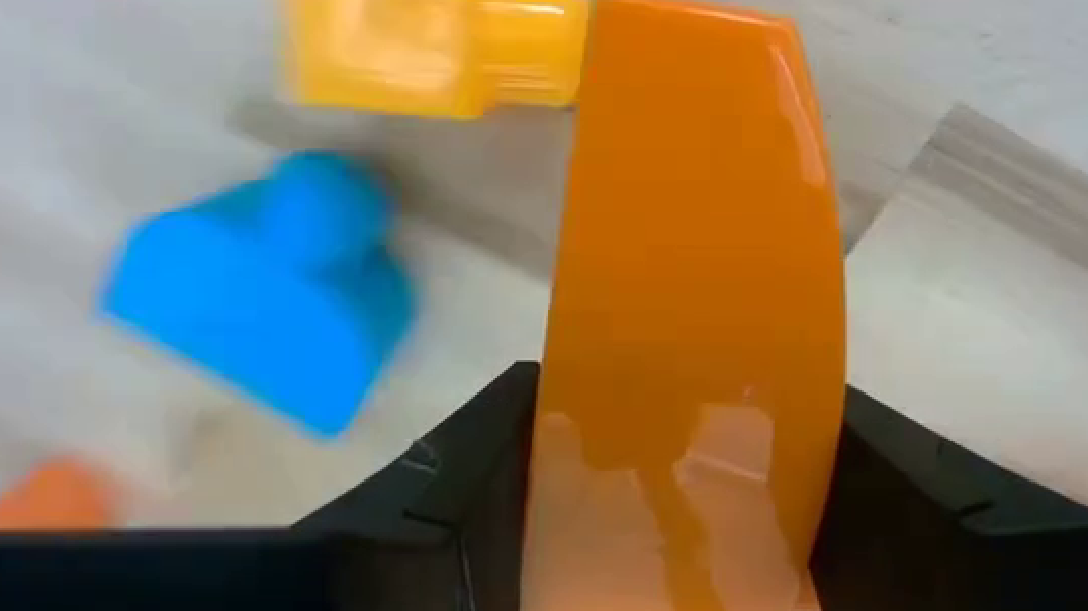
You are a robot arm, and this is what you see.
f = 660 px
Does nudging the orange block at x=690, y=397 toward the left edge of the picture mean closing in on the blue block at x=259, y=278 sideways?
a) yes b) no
a
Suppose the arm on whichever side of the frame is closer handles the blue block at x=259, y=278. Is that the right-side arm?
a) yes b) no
b
